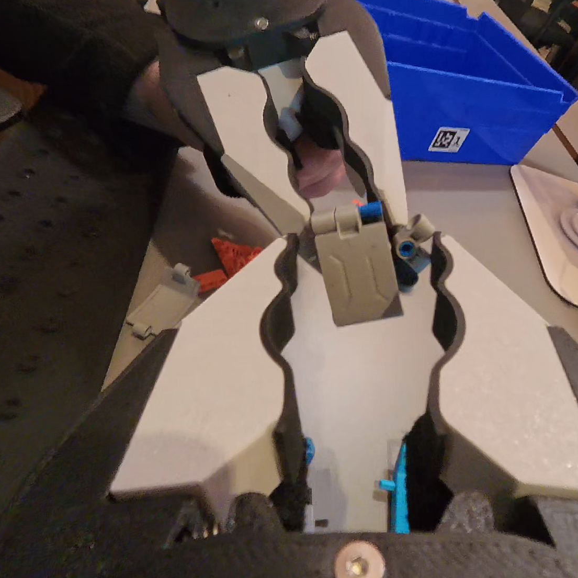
I'm wondering how far the coded sticker near [448, 139] is from point [60, 47]. -> About 335 millimetres.
Which lies at the greater depth: point [60, 47] or the coded sticker near [448, 139]? -> Looks like the coded sticker near [448, 139].
Which object lies further away from the lens, point [172, 337] or point [182, 90]? -> Point [182, 90] is further away.
I need to know if point [458, 119] is closer than 220 millimetres to the camera. Yes or no? -> No.
